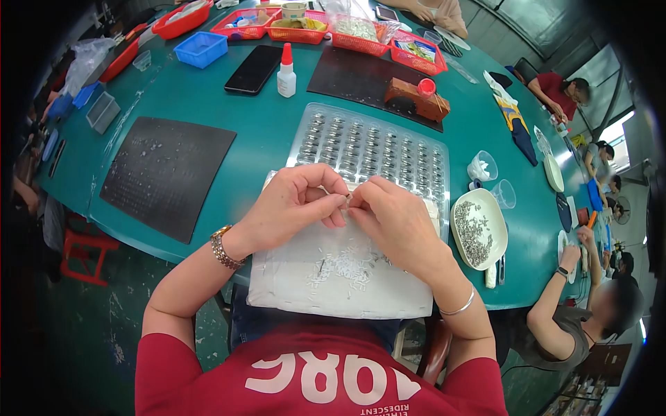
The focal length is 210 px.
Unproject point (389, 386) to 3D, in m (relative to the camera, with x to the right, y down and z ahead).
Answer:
(0.063, 0.195, 0.195)

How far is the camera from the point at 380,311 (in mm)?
263

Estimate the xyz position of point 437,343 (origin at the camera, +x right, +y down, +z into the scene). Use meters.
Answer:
(0.205, 0.246, 0.354)

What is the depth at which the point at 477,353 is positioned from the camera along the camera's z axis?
236mm

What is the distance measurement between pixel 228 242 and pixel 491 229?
46.4cm

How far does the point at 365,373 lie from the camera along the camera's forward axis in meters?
0.22

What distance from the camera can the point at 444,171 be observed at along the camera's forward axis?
34.0 centimetres

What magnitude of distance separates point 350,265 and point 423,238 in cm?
9.8

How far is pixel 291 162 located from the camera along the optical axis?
29.7 centimetres

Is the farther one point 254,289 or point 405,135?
point 405,135

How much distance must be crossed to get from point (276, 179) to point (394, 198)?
0.12 meters

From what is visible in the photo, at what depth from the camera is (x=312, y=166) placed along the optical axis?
21.7 cm

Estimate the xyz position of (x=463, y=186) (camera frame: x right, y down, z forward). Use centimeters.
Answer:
(27.0, -8.0, 39.4)

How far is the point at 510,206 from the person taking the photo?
359mm

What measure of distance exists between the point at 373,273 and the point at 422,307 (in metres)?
0.10

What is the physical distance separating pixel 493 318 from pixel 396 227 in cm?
70.0

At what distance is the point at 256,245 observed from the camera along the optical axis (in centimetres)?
21.3

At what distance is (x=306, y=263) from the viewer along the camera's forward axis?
261 millimetres

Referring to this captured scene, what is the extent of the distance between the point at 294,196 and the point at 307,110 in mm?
191
